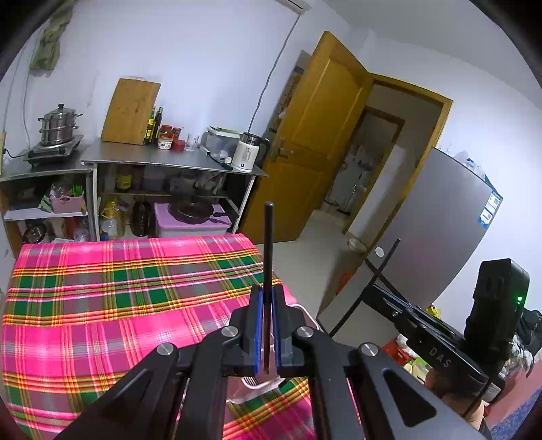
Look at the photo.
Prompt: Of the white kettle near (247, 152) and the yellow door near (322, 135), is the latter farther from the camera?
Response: yes

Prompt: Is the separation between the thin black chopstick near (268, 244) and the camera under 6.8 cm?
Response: no

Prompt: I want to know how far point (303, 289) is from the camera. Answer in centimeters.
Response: 170.2 cm

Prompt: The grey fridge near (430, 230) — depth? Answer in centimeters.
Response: 81.6 cm

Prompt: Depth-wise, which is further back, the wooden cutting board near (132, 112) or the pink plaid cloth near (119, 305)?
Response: the wooden cutting board

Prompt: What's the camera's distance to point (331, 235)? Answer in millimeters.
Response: 2873 mm

